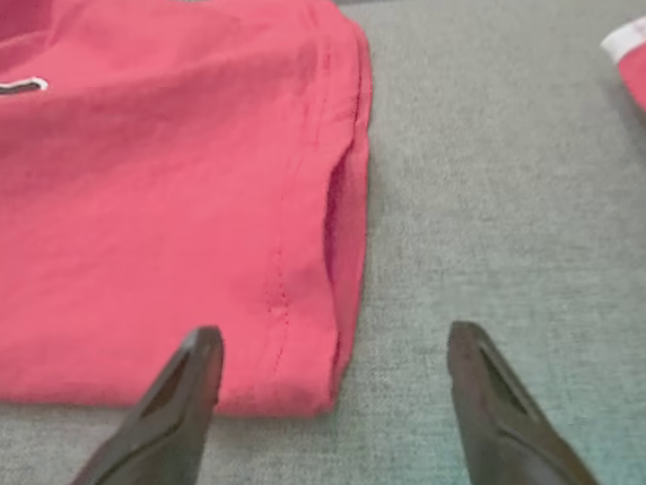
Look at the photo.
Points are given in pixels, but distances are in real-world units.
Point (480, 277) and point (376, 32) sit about 15.8 centimeters from each other.
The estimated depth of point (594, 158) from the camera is 17.6 centimeters.
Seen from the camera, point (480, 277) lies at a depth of 14.7 centimeters.
